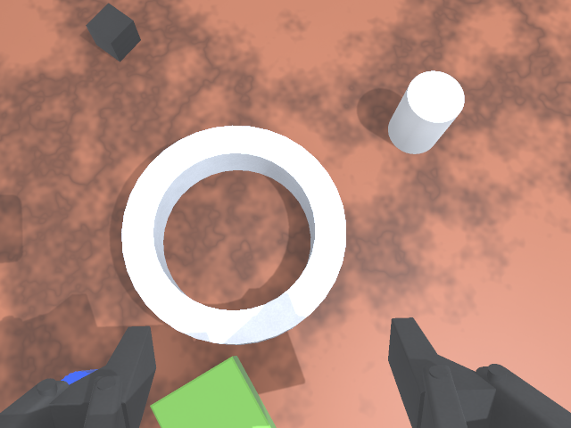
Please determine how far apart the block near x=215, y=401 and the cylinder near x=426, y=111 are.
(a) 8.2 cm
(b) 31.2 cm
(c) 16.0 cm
c
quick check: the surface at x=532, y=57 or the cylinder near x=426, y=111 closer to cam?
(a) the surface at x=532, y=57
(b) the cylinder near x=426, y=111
b
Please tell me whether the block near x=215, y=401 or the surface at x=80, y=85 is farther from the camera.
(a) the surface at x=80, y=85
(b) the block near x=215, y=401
a
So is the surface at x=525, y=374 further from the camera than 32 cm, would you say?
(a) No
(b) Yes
a
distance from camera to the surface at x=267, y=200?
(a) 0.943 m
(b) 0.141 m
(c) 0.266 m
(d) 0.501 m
c
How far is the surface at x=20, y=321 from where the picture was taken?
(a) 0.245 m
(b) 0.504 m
a
